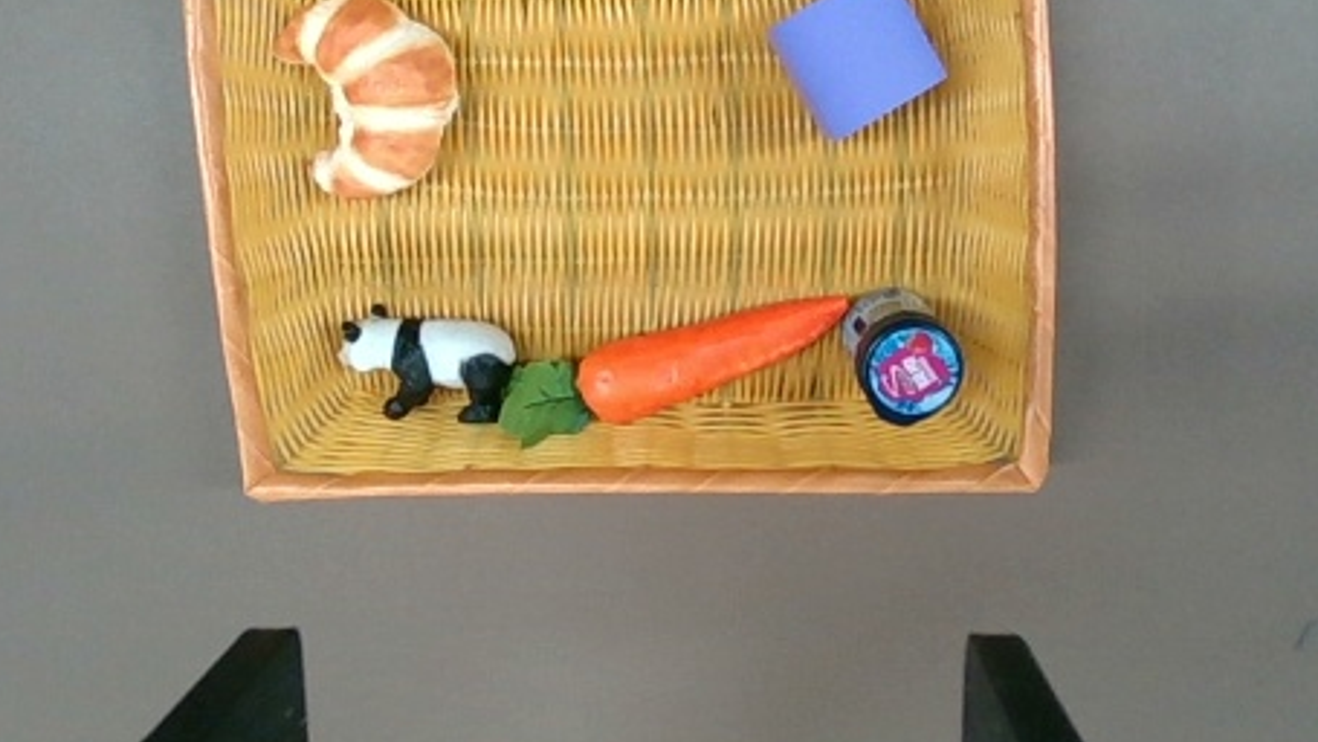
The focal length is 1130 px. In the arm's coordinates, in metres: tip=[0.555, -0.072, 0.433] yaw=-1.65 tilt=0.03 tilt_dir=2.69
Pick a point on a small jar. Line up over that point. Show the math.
Small jar: pixel (911, 366)
Going straight down, the gripper lands at: (694, 301)
Gap right in the picture ≈ 0.098 m
Gap up in the picture ≈ -0.020 m
Picture right, in the arm's axes = (cos(yaw), sin(yaw)) = (cos(-1.65), sin(-1.65)) = (-0.079, -0.997)
Picture up, in the arm's axes = (-sin(yaw), cos(yaw)) = (0.997, -0.079)
Move = gap right × picture right + gap up × picture up = 0.098 × (-0.079, -0.997) + (-0.020) × (0.997, -0.079) = (-0.028, -0.096) m
Target = tip + move = (0.555, -0.072) + (-0.028, -0.096) = (0.527, -0.168) m
Length of the move = √((-0.028)² + (-0.096)²) = 0.100 m
Lined up to begin with (within 0.02 m)? 0.100 ≥ 0.02, so no
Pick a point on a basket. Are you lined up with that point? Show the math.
Basket: pixel (632, 178)
Going straight down, the gripper lands at: (694, 301)
Gap right in the picture ≈ -0.030 m
Gap up in the picture ≈ 0.065 m
Picture right, in the arm's axes = (cos(yaw), sin(yaw)) = (cos(-1.65), sin(-1.65)) = (-0.079, -0.997)
Picture up, in the arm's axes = (-sin(yaw), cos(yaw)) = (0.997, -0.079)
Move = gap right × picture right + gap up × picture up = -0.030 × (-0.079, -0.997) + 0.065 × (0.997, -0.079) = (0.067, 0.025) m
Target = tip + move = (0.555, -0.072) + (0.067, 0.025) = (0.622, -0.047) m
Length of the move = √(0.067² + 0.025²) = 0.072 m
Lined up (within 0.02 m)? 0.072 ≥ 0.02, so no
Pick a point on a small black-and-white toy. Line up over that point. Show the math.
Small black-and-white toy: pixel (441, 352)
Going straight down, the gripper lands at: (694, 301)
Gap right in the picture ≈ -0.128 m
Gap up in the picture ≈ -0.019 m
Picture right, in the arm's axes = (cos(yaw), sin(yaw)) = (cos(-1.65), sin(-1.65)) = (-0.079, -0.997)
Picture up, in the arm's axes = (-sin(yaw), cos(yaw)) = (0.997, -0.079)
Move = gap right × picture right + gap up × picture up = -0.128 × (-0.079, -0.997) + (-0.019) × (0.997, -0.079) = (-0.009, 0.129) m
Target = tip + move = (0.555, -0.072) + (-0.009, 0.129) = (0.546, 0.057) m
Length of the move = √((-0.009)² + 0.129²) = 0.129 m
Lined up to begin with (within 0.02 m)? 0.129 ≥ 0.02, so no
